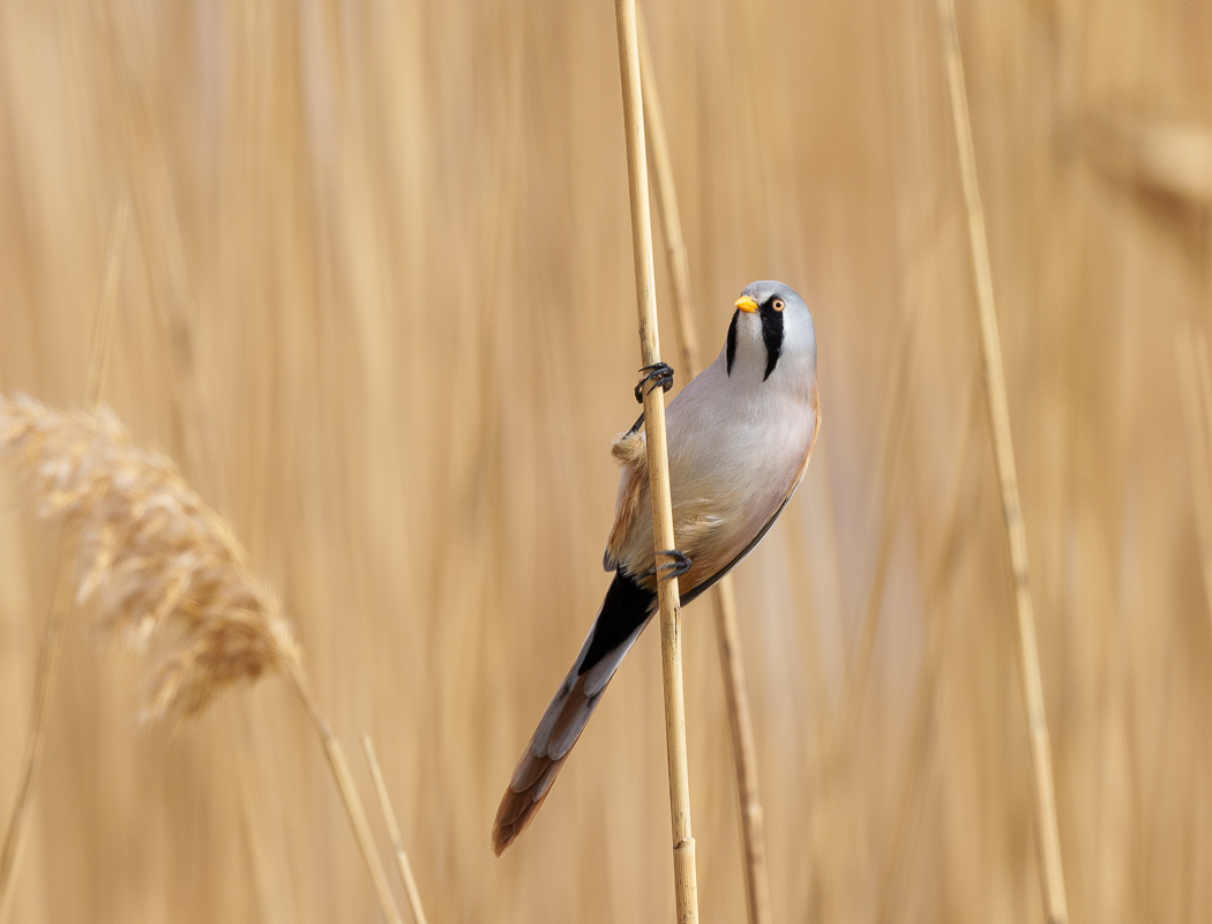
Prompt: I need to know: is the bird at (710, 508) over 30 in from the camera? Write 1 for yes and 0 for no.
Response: 0

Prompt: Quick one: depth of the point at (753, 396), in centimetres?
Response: It's 35 cm away.

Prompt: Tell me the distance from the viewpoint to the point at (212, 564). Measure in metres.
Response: 0.37 m, roughly.

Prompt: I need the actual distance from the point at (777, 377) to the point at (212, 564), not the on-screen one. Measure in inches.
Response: Around 6 in.

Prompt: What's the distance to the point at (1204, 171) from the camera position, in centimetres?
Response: 46 cm from the camera.

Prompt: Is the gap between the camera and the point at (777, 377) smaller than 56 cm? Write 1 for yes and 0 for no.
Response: 1

